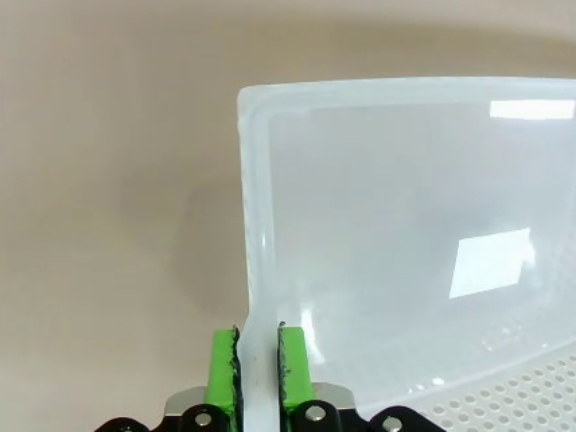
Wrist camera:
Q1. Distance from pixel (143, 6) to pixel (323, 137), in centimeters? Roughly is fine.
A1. Looks like 11 centimeters.

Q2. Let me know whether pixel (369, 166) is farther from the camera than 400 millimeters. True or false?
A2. false

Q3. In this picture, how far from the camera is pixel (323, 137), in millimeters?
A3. Estimated at 181 millimeters.

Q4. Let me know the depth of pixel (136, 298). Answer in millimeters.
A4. That's 263 millimeters.

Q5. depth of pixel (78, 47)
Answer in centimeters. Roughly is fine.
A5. Looks like 21 centimeters.

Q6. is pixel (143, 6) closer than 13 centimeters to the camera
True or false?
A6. false

